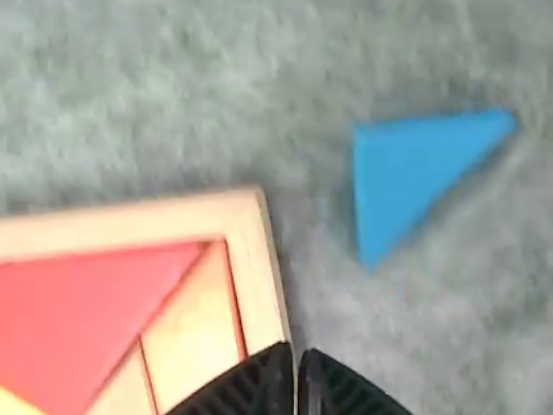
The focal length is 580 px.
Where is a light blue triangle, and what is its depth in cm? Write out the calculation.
Location: (413, 175)
Edges: (375, 123), (442, 194)
Apparent span = sqrt((442 - 375)^2 + (194 - 123)^2) = 98 px
True span: about 2.3 cm
Distance = focal length * true span / apparent span = 580 * 2.3 / 98 = 13.6 cm
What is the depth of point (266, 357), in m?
0.12
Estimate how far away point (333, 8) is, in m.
0.13
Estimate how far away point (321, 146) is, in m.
0.14
